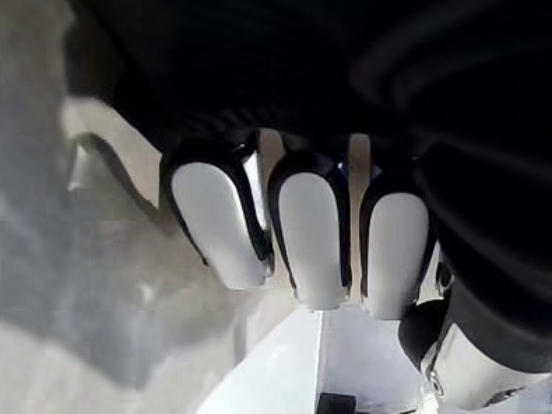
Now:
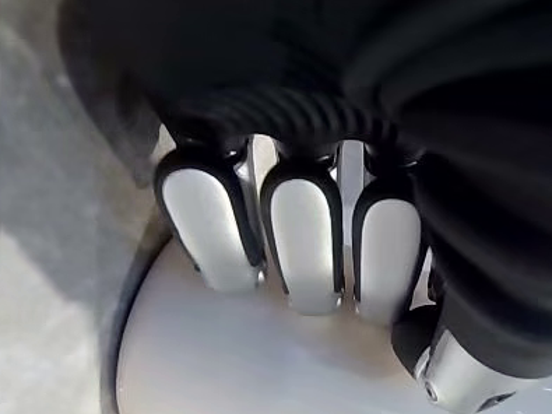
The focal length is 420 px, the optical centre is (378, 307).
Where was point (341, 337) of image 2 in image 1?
hidden
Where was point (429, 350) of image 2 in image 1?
on the gripper
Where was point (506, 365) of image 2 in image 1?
on the gripper
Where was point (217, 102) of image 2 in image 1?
on the gripper
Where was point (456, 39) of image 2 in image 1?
on the gripper
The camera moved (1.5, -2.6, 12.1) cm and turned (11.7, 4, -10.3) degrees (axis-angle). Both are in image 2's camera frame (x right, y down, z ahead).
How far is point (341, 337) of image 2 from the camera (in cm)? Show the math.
Same point in image 1: hidden, so can't triangulate
Depth by eye: about 12.1 cm
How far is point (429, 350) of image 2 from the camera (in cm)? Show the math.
Same point in image 1: it moves with the camera, so can't triangulate
Depth by eye: about 9.7 cm
